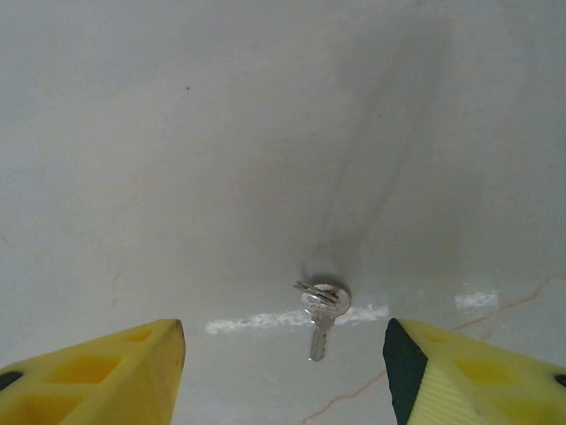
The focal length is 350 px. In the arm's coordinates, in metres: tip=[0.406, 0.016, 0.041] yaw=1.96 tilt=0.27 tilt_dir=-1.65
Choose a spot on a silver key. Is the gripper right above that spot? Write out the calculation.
Silver key: pixel (319, 312)
Spot straight below the gripper: (303, 289)
Error right in the picture ≈ 0.006 m
Error up in the picture ≈ -0.008 m
Picture right, in the arm's axes = (cos(yaw), sin(yaw)) = (cos(1.96), sin(1.96)) = (-0.379, 0.925)
Picture up, in the arm's axes = (-sin(yaw), cos(yaw)) = (-0.925, -0.379)
Move = error right × picture right + error up × picture up = 0.006 × (-0.379, 0.925) + (-0.008) × (-0.925, -0.379) = (0.005, 0.009) m
Target = tip + move = (0.406, 0.016) + (0.005, 0.009) = (0.411, 0.025) m
Length of the move = √(0.005² + 0.009²) = 0.010 m
Lined up (within 0.02 m)? 0.010 < 0.02, so yes
